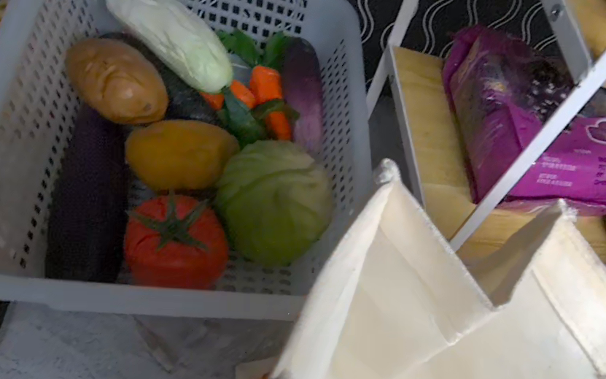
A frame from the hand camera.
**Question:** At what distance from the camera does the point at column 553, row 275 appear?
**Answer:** 8.3 in

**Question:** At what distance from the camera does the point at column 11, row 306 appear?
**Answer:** 16.9 in

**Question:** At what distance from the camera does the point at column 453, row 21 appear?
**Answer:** 24.0 in

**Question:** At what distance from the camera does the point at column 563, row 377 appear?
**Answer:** 8.5 in

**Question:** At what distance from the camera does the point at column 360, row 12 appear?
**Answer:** 23.7 in

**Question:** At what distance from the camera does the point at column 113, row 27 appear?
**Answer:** 21.7 in

